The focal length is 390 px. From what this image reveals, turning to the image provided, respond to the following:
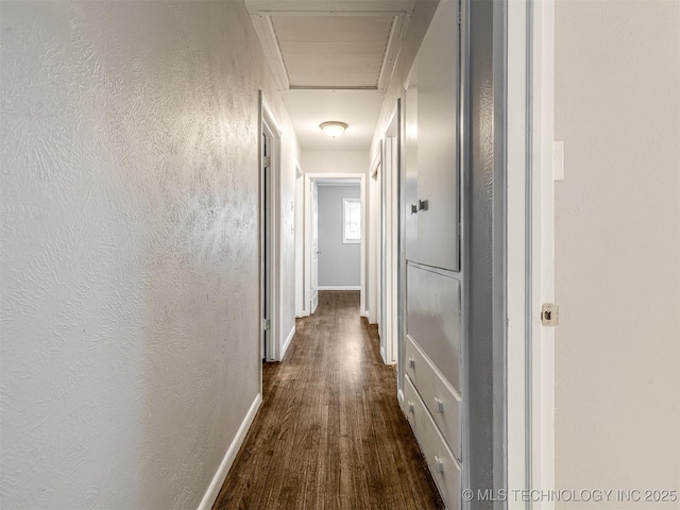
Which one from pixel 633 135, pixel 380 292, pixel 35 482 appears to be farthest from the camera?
pixel 380 292

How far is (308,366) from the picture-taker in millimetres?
3150

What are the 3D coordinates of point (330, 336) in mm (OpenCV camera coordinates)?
(-98, 881, 4203)

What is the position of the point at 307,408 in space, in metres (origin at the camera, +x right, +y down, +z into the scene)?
(-0.20, 0.92, 2.34)

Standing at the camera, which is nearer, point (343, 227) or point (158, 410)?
point (158, 410)

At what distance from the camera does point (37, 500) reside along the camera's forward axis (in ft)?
2.15

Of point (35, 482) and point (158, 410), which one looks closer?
point (35, 482)

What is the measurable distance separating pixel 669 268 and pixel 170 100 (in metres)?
1.47

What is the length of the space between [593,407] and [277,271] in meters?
2.53

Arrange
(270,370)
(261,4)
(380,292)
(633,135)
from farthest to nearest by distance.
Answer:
(380,292) → (270,370) → (261,4) → (633,135)

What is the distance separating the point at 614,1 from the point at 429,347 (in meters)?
1.29

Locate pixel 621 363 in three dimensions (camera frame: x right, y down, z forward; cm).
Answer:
(76, 30, 105)

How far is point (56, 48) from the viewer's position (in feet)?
2.25

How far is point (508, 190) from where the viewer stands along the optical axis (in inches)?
38.0

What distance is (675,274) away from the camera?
1059 millimetres

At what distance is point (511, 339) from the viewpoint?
0.97 metres

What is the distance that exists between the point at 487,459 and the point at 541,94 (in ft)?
3.23

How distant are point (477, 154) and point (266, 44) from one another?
6.05 ft

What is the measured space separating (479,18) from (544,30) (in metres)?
0.22

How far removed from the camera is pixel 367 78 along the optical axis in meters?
2.96

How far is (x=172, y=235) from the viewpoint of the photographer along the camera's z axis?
45.4 inches

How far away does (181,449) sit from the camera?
3.96 ft

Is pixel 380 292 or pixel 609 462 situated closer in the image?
pixel 609 462
